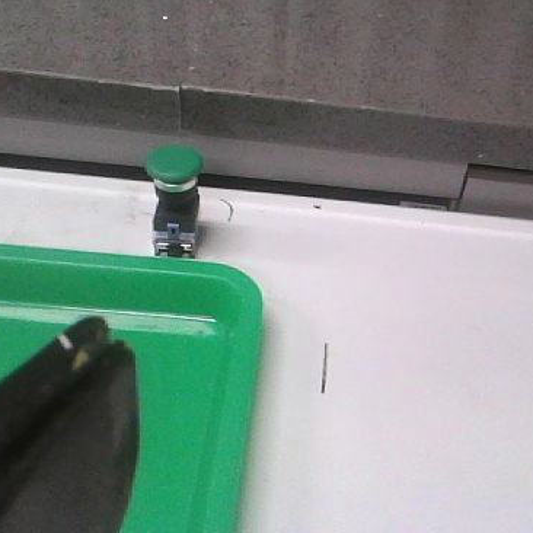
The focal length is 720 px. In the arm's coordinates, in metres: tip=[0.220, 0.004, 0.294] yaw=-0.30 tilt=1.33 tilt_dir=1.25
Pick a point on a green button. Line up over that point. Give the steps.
Green button: at (174, 165)
Going straight down, the gripper lands: below the image
Offset right in the image: about -0.098 m
Offset up in the image: about 0.319 m
Image right, in the arm's axes = (cos(yaw), sin(yaw)) = (cos(-0.30), sin(-0.30)) = (0.955, -0.296)
Image up, in the arm's axes = (-sin(yaw), cos(yaw)) = (0.296, 0.955)
Move = offset right * image right + offset up * image up = -0.098 * (0.955, -0.296) + 0.319 * (0.296, 0.955) = (0.001, 0.334) m
New position = tip + move = (0.220, 0.004) + (0.001, 0.334) = (0.221, 0.338) m
Length of the move = sqrt(0.001^2 + 0.334^2) = 0.334 m
Lined up to begin with (within 0.02 m)? 0.334 >= 0.02, so no
